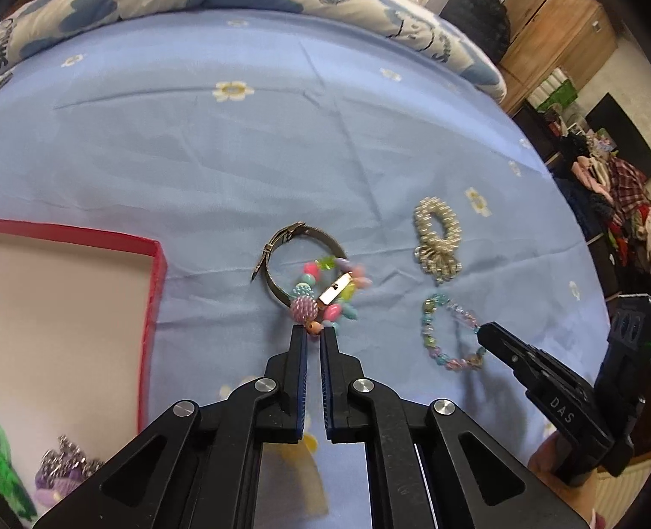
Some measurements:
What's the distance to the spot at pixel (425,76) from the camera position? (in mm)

Maybe 509 millimeters.

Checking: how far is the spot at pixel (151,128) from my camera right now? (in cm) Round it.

I'd say 18 centimeters.

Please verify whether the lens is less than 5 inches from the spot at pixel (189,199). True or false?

False.

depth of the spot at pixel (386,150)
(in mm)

I'd say 270 millimeters.

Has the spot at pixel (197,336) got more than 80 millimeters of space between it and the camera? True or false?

True.

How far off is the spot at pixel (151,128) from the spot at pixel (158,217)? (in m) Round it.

Roughly 0.10 meters in a straight line.

